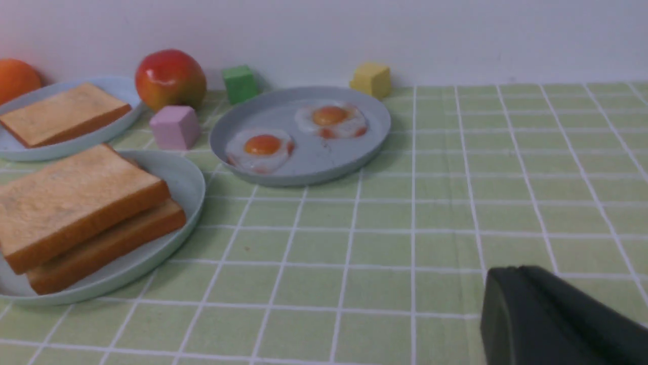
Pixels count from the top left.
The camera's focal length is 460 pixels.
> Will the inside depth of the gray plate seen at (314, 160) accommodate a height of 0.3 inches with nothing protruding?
yes
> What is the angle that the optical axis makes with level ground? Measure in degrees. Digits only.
35
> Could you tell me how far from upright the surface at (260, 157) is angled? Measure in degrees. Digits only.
86
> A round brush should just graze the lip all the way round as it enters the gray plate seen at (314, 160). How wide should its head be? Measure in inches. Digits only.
7.0
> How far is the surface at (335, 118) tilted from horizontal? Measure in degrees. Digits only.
6
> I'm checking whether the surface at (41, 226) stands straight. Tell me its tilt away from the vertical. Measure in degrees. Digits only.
86
